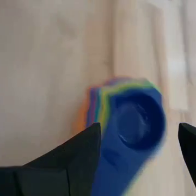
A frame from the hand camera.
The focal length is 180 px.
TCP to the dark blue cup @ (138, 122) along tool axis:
4 cm.
